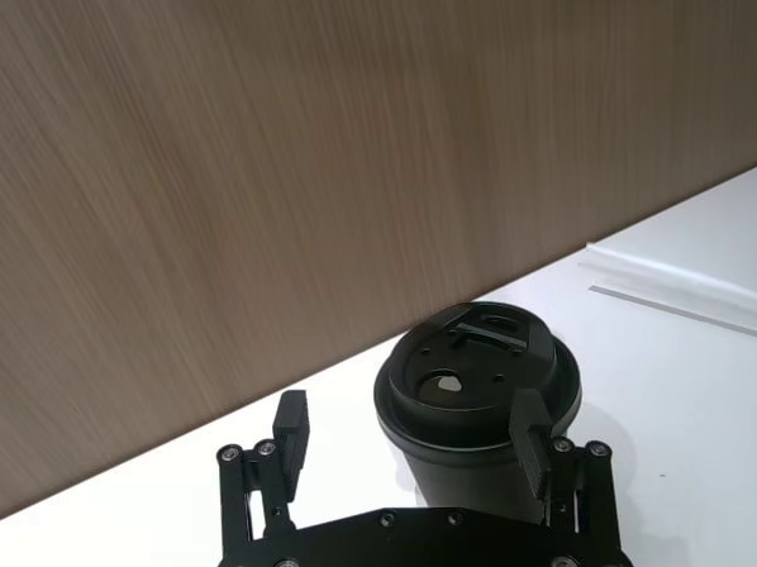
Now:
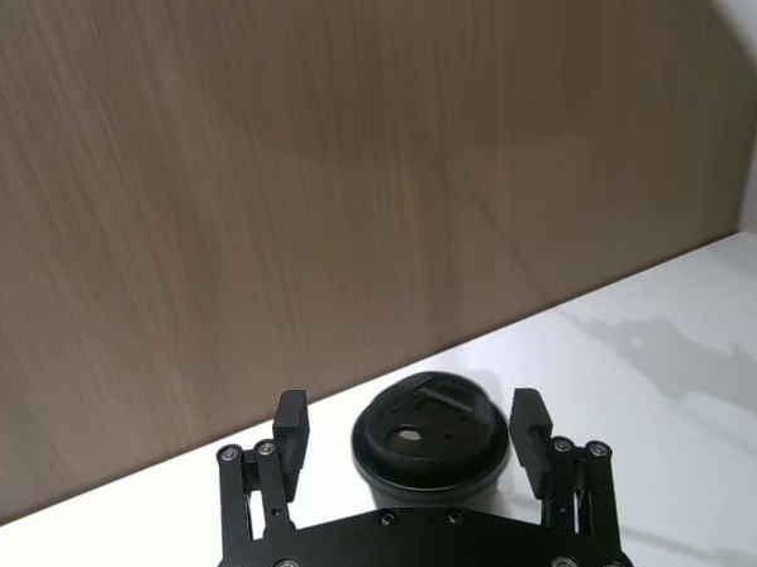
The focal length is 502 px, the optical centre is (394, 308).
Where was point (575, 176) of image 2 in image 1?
[630, 73]
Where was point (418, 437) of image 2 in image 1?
[456, 384]
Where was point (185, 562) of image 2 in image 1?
[205, 546]
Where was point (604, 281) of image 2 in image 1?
[670, 201]
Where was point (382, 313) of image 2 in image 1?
[412, 253]
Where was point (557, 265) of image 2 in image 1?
[614, 184]
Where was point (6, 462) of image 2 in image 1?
[10, 445]
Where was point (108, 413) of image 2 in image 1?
[113, 386]
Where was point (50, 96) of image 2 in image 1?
out of view
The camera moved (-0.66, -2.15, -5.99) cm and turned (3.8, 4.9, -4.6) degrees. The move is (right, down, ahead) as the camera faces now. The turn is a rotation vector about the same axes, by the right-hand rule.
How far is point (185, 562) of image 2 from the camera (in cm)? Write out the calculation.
Same point in image 1: (205, 546)
Lens distortion: small
With the camera's turn undone = (205, 546) rotated by (-3.8, -4.9, 4.6) degrees = (125, 580)
Disparity in x = 125 - 185 = -60 px
Pixels from centre = 125 - 394 = -269 px
Depth = (focal length * move right - pixels from centre * move ahead) / disparity = (502 * (-0.66) - (-269) * (-5.99)) / (-60) = (-331.32 - 1611.31) / (-60) = -1942.63 / (-60) = 32.4 cm
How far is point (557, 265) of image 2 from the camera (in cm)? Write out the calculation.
Same point in image 1: (614, 184)
Lens distortion: small
With the camera's turn undone = (614, 184) rotated by (-3.8, -4.9, 4.6) degrees = (570, 238)
Disparity in y = 238 - 265 = -27 px
Pixels from centre = 238 - 308 = -70 px
Depth = (focal length * move down - pixels from centre * move ahead) / disparity = (502 * (-2.15) - (-70) * (-5.99)) / (-27) = (-1079.3 - 419.3) / (-27) = -1498.6 / (-27) = 55.5 cm
